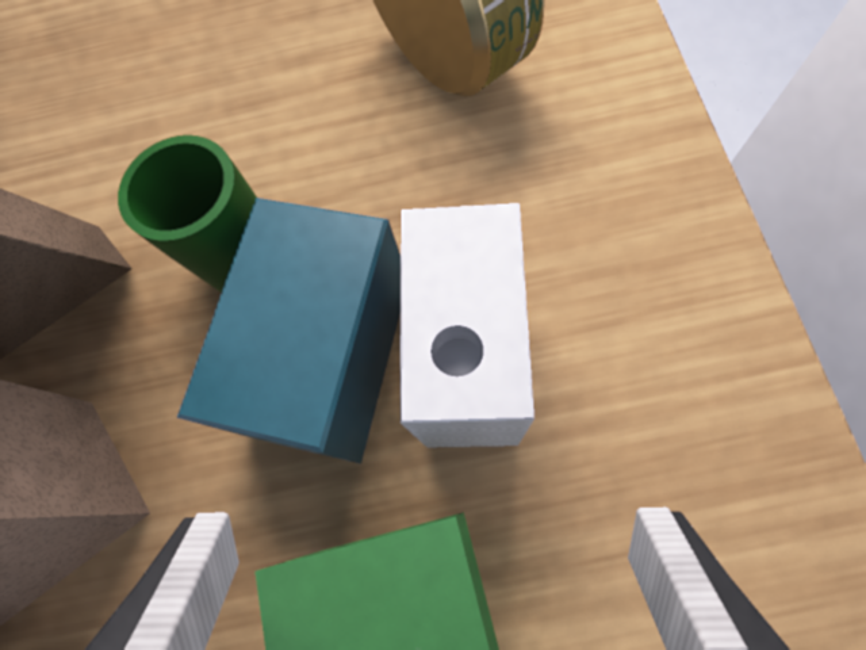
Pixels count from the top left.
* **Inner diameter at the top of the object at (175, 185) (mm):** 34
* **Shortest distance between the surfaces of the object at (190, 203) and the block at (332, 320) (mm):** 7
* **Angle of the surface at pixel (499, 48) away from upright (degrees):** 2
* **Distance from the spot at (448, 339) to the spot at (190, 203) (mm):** 127
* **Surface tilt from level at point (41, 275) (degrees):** 67
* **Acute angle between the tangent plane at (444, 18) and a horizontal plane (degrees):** 90
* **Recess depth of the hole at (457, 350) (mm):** 12
